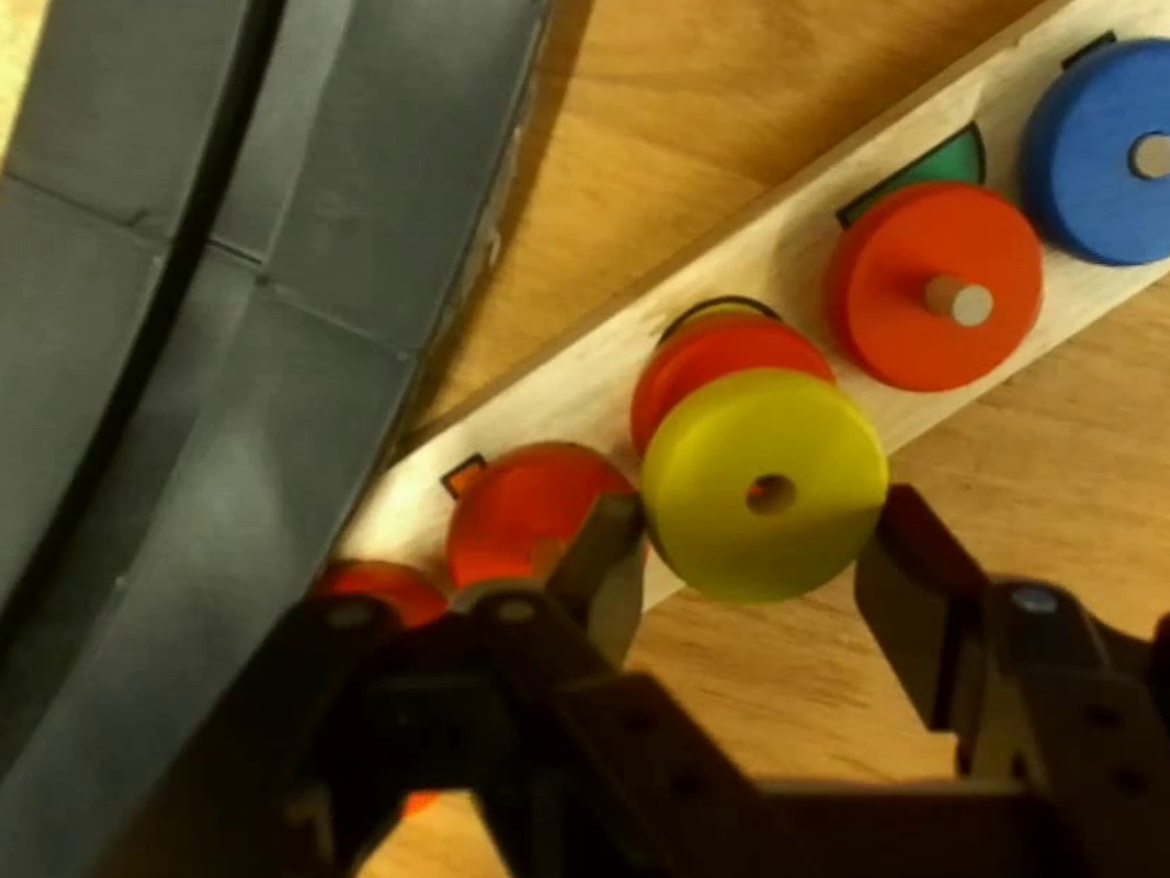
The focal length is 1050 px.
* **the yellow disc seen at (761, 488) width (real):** 4cm.
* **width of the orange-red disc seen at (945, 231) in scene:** 4cm.
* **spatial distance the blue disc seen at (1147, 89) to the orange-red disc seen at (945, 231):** 4cm.
